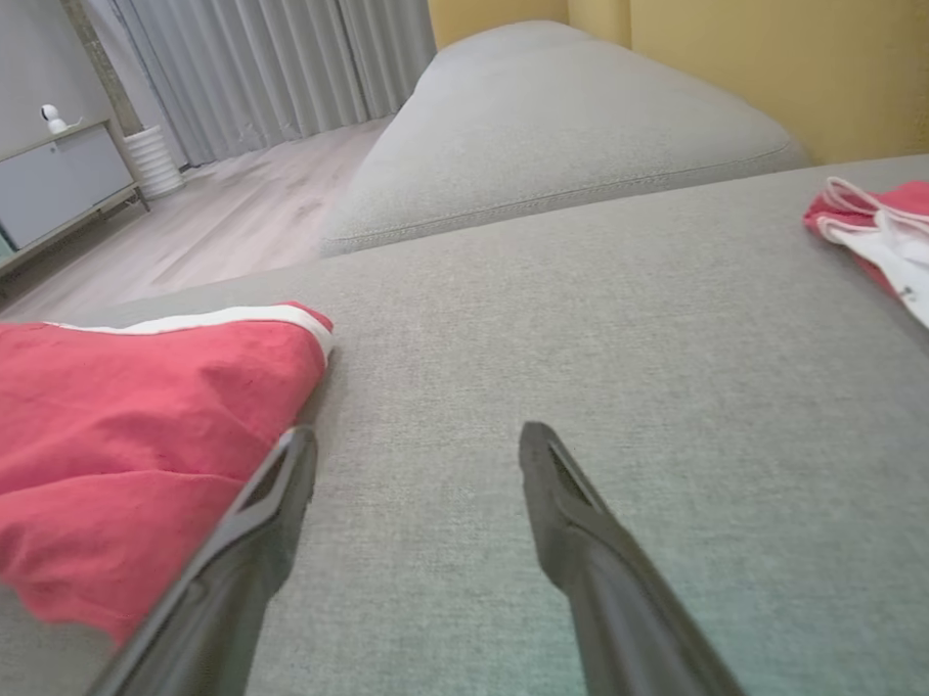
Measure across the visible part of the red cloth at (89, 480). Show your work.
Physical size ≈ 11.4 cm
Edges: (36, 615), (147, 335)
Size in pixels = √((147 − 36)² + (615 − 335)²) = 301 px
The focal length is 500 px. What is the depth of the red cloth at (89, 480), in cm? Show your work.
Distance from the camera = focal length × physical size ÷ size in pixels = 500 × 11.4 ÷ 301 = 18.9 cm
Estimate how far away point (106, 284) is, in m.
1.89
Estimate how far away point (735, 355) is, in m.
0.20
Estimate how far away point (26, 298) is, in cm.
203.6
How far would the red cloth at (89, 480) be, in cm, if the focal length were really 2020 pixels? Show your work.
Distance from the camera = focal length × physical size ÷ size in pixels = 2020 × 11.4 ÷ 301 = 76.5 cm
